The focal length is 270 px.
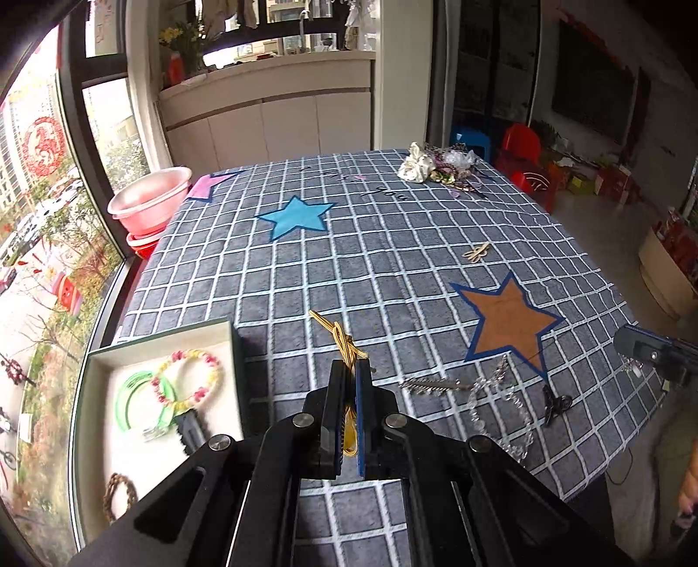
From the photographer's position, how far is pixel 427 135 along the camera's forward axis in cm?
125.3

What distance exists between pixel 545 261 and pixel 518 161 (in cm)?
146.2

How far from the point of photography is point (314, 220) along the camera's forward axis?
39.4 centimetres

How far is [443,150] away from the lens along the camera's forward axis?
0.53 metres

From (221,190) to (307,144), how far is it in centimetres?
99.2

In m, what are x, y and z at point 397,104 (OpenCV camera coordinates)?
(0.225, -0.974, 1.087)

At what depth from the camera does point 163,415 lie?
18.0 cm

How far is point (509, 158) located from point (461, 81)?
625mm

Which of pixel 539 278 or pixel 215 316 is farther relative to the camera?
pixel 539 278

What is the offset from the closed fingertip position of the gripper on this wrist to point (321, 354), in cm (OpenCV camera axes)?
(-2.9, 1.7, 11.7)

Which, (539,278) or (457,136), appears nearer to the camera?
(539,278)

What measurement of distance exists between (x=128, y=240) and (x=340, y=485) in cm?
119.6

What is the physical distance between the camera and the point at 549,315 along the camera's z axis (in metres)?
0.27

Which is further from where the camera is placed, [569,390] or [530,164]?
[530,164]

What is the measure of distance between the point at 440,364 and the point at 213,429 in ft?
0.70

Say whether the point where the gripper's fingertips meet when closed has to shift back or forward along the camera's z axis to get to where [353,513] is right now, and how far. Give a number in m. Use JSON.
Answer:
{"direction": "forward", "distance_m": 0.024}

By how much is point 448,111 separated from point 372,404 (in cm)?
153.6

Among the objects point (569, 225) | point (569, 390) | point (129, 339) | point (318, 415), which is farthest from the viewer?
point (569, 225)

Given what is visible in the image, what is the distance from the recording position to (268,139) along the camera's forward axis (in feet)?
3.94

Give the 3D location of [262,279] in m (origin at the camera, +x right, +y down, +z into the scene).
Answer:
(-0.108, -0.023, 0.312)

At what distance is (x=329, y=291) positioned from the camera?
0.981 feet

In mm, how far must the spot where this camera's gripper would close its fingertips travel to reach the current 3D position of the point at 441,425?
124

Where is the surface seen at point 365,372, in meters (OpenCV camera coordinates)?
(0.005, 0.030, 0.106)

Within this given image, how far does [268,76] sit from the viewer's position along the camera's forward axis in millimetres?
926

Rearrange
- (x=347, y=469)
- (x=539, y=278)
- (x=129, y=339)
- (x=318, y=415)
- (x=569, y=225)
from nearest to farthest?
(x=318, y=415), (x=347, y=469), (x=129, y=339), (x=539, y=278), (x=569, y=225)

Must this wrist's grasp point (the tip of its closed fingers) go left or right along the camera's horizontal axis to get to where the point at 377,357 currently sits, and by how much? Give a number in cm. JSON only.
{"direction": "right", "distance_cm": 2.3}

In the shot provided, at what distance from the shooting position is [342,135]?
1275 mm
